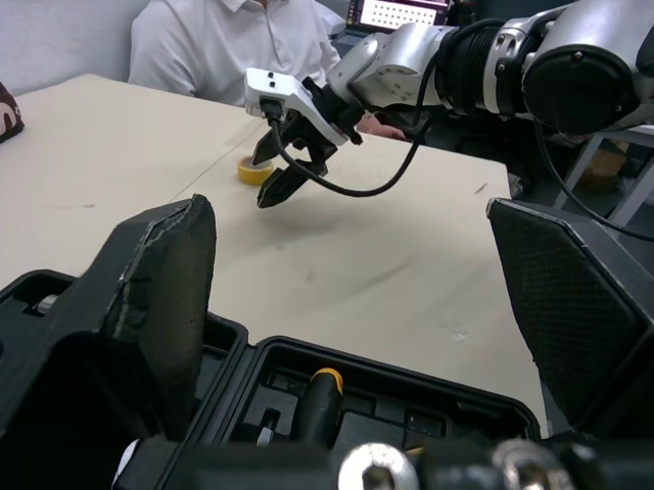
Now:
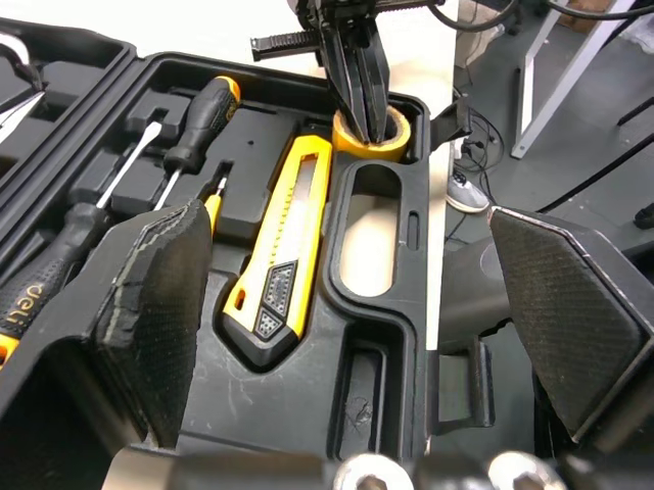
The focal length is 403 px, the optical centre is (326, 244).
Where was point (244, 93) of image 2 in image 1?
[346, 381]
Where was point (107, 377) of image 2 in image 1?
on the gripper
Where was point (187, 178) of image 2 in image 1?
out of view
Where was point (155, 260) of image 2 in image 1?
on the gripper
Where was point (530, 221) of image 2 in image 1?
on the gripper
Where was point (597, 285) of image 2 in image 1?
on the gripper
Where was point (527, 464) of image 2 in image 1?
on the gripper
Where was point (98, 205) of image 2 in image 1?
out of view
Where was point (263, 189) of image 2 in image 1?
out of view
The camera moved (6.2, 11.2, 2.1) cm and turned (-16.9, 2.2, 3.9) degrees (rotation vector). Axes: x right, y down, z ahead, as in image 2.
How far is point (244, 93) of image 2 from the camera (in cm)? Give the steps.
Same point in image 1: (346, 381)
Lens distortion: small
Corrected for the turn = (346, 381) rotated by (16.9, -2.2, -3.9) degrees = (335, 256)
Parallax in y = 256 − 93 = 163 px
Pixels from centre = 256 − 244 = 12 px
Depth = (focal length × move down − pixels from centre × move ahead) / parallax = (403 × 11.2 − 12 × 2.1) / 163 = (4513.6 − 25.2) / 163 = 4488.4 / 163 = 27.5 cm
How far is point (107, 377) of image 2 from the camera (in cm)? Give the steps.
Same point in image 1: it moves with the camera, so can't triangulate
Depth by eye ≈ 5.7 cm
